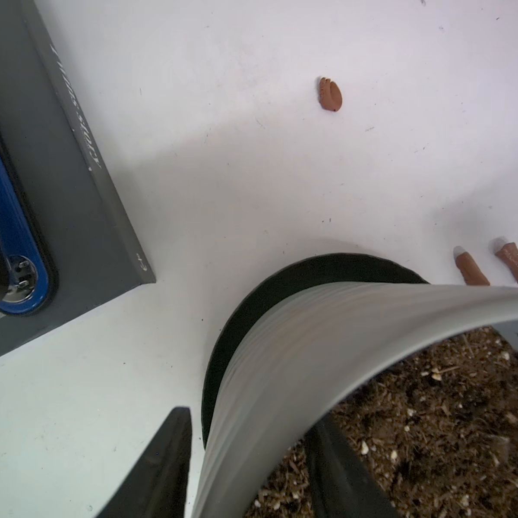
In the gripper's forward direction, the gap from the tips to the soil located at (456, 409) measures 3 centimetres.
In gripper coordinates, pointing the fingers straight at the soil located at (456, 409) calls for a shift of 10 centimetres right and 4 centimetres down.
